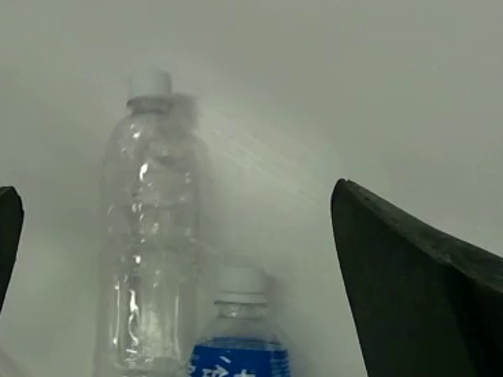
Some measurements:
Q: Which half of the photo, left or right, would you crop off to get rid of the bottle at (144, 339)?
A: left
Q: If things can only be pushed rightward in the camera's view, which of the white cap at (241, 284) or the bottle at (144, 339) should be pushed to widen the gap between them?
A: the white cap
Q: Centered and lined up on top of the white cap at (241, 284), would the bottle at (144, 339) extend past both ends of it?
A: yes
